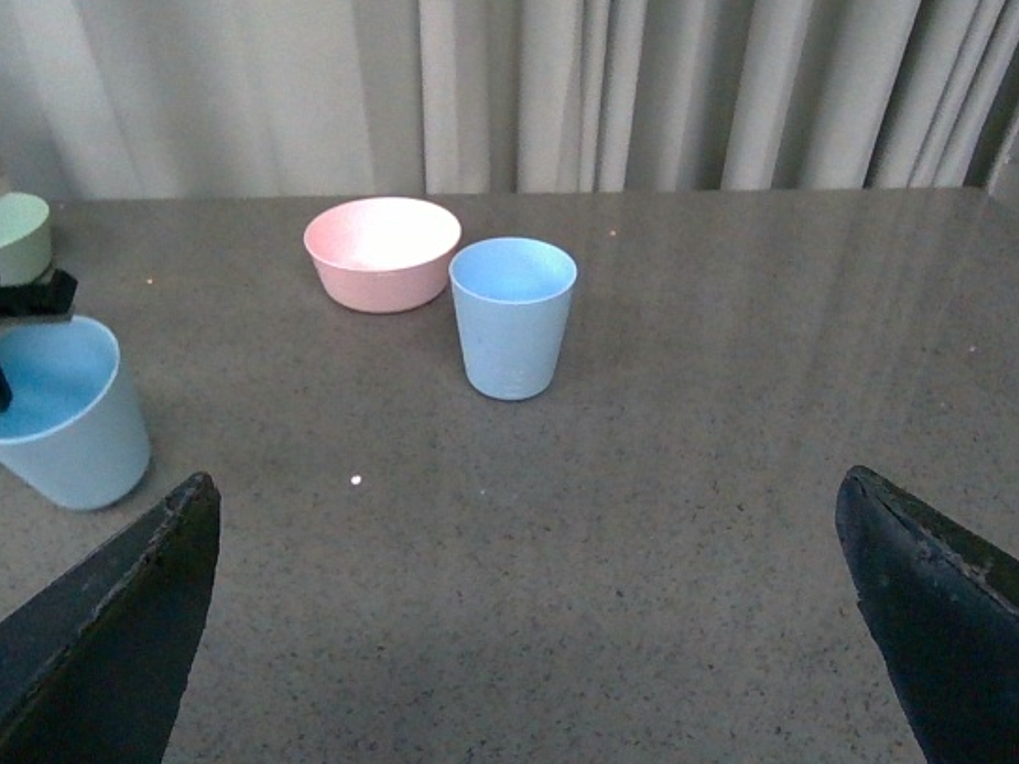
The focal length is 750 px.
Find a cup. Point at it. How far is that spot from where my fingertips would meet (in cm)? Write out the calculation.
Where the fingertips would meet: pixel (522, 490), depth ≈ 10.0 cm
Cup: pixel (511, 284), depth ≈ 49.7 cm
Forward = object depth - fingertip depth = 49.7 - 10.0 = 39.7 cm
Right of the fingertips ≈ 2.3 cm
Down from the fingertips ≈ -4.8 cm
Total distance = √(forward² + right² + down²) = √(39.7² + 2.3² + (-4.8)²) = 40.1 cm
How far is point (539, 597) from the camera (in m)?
0.356
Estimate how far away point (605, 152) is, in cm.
72.7
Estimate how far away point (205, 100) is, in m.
0.719
